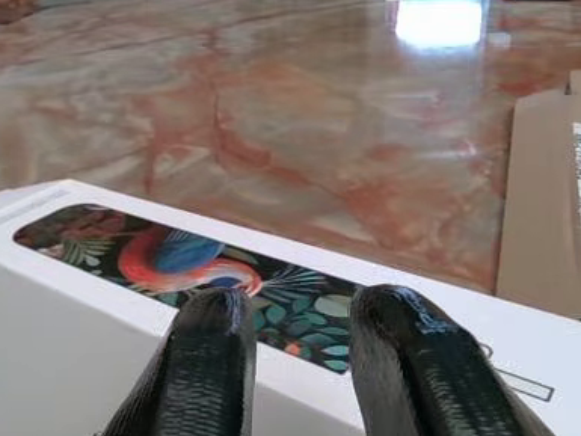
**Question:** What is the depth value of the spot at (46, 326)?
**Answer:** 171 mm

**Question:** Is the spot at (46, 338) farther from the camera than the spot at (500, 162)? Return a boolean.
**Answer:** false

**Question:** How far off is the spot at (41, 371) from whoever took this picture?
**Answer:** 162 mm

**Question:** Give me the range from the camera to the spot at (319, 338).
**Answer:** 153 mm

